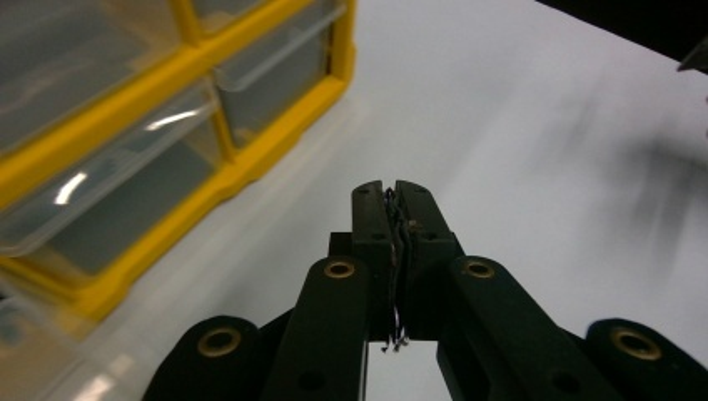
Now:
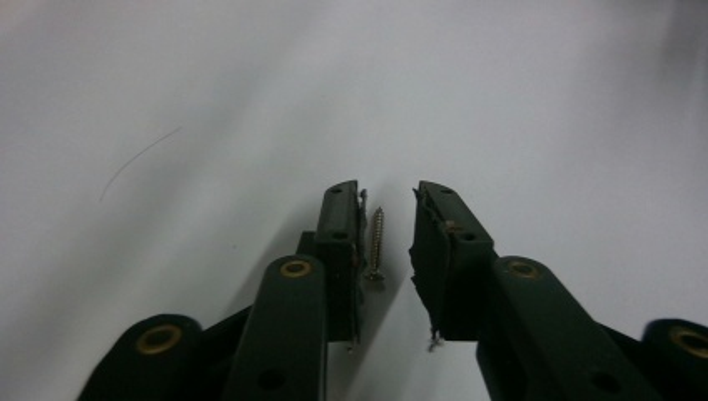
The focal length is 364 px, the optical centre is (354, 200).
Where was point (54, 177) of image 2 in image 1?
hidden
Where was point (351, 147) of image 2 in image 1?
[471, 243]
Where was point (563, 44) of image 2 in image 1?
[581, 198]
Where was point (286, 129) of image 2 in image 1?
hidden
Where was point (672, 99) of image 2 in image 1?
[642, 235]
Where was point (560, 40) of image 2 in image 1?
[579, 196]
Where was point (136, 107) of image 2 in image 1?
hidden
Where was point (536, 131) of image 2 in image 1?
[564, 244]
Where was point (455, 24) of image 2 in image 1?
[522, 183]
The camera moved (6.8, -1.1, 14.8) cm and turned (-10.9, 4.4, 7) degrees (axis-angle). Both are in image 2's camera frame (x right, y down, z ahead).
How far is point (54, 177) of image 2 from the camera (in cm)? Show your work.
Match in image 1: hidden, so can't triangulate
Estimated depth ≈ 11.5 cm
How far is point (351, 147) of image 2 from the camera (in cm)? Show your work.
Match in image 1: (471, 243)
Lens distortion: small
Without the rotation = (471, 243) rotated by (10.9, -4.4, -7) degrees = (441, 161)
Parallax in x = 441 - 351 = 90 px
Pixels from centre = 441 - 354 = 87 px
Depth = (focal length * move right - pixels from centre * move ahead) / parallax = (364 * 6.8 - 87 * 14.8) / 90 = (2475.2 - 1287.6) / 90 = 1187.6 / 90 = 13.2 cm
